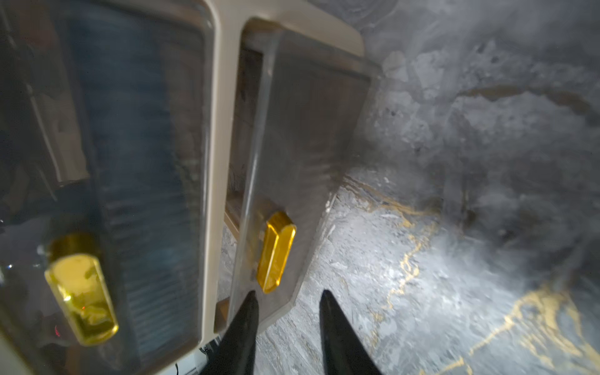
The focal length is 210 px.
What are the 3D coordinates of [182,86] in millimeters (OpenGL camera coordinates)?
(-35, 30, -68)

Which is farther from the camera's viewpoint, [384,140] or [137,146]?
[384,140]

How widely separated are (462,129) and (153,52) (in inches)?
4.70

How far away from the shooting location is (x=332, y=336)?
2.76 inches

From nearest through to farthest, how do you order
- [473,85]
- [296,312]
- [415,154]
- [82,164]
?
[82,164] → [473,85] → [415,154] → [296,312]

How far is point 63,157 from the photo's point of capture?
0.062 m

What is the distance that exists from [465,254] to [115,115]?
0.147 meters

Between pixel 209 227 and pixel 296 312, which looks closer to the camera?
pixel 209 227

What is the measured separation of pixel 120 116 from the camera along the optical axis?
65 millimetres

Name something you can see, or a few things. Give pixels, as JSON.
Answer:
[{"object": "lowest drawer", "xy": [308, 129]}]

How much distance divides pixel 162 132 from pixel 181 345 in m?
0.136

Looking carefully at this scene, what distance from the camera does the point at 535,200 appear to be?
7.8 centimetres

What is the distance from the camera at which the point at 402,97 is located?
0.350 ft

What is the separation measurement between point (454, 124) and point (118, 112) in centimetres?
12.9

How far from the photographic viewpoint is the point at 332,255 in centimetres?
16.1

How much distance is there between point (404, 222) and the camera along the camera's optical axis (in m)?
0.116

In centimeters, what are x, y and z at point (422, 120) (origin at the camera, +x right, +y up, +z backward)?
(6.4, 2.9, -10.2)

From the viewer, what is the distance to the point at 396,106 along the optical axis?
11.0cm
